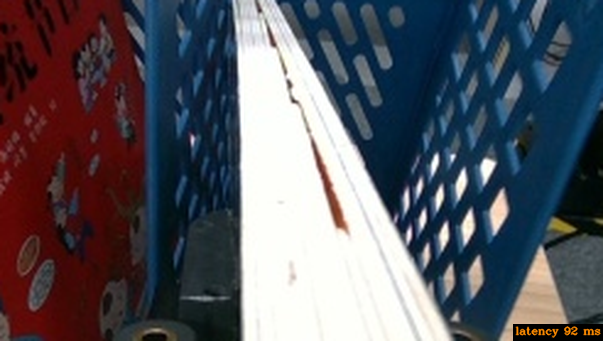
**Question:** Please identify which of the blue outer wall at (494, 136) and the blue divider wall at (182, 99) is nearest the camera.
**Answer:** The blue divider wall.

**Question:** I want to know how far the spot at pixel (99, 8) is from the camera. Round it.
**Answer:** Approximately 7 in.

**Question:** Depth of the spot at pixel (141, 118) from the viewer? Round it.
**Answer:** 9 in or so.

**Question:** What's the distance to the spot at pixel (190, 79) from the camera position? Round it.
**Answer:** It's about 5 in away.

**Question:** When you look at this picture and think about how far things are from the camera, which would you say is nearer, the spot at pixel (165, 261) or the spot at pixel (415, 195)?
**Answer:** Closer: the spot at pixel (165, 261)

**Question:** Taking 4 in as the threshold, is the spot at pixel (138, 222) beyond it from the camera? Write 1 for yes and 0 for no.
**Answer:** 1

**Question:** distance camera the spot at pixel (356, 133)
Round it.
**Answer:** It's 10 in away.

